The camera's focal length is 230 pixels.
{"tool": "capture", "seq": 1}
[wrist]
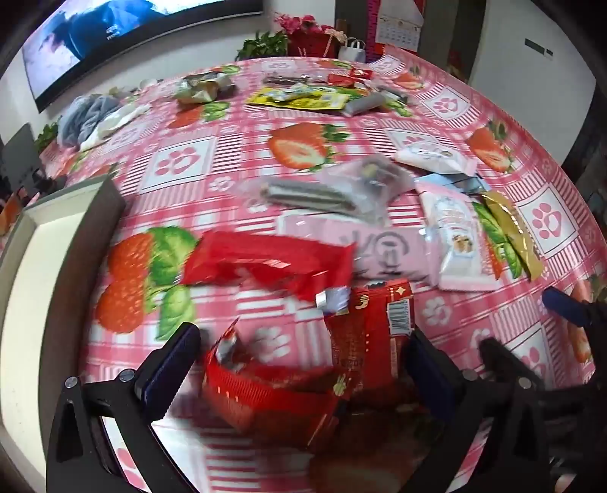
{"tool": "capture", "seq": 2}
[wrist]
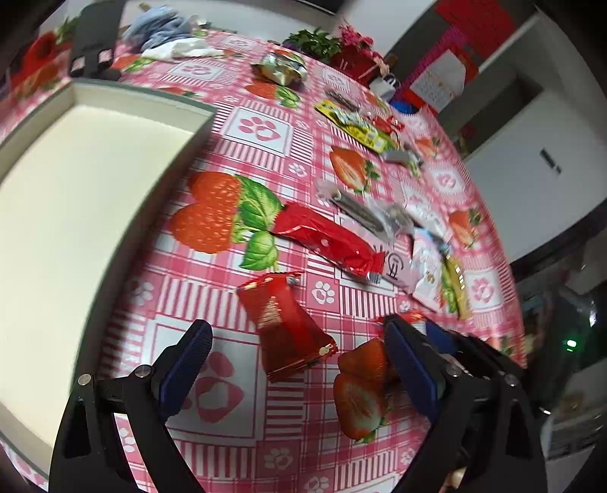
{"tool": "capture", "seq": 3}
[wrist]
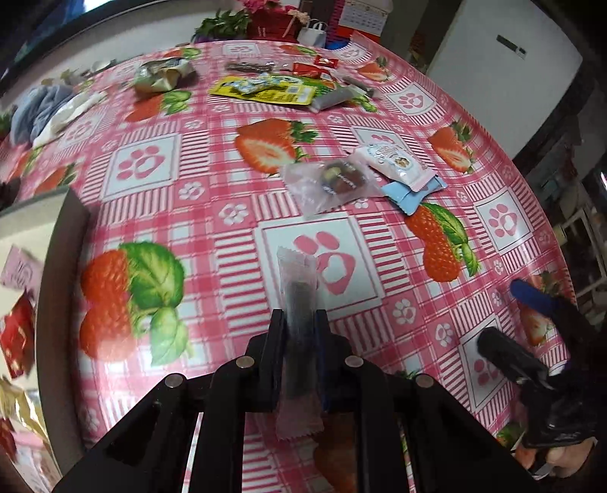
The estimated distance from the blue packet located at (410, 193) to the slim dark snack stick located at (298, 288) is 13.3 centimetres.
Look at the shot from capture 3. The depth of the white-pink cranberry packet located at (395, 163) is 17.8 centimetres.
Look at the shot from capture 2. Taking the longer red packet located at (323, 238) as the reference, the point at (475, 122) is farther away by 203.2 centimetres.
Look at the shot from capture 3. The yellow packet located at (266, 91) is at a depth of 22.9 centimetres.
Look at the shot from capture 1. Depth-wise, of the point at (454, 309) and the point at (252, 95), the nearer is the point at (454, 309).
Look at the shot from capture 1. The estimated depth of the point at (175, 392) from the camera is 7.5 centimetres.
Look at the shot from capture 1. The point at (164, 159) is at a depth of 19.1 centimetres.
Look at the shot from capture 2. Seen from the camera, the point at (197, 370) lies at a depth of 8.9 centimetres.
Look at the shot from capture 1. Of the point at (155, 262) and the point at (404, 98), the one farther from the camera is the point at (404, 98).
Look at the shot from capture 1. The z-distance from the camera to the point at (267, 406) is 7.7 centimetres.
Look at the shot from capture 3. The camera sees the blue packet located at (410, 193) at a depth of 17.8 centimetres.
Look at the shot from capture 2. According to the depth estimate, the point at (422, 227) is 26.6 centimetres from the camera.
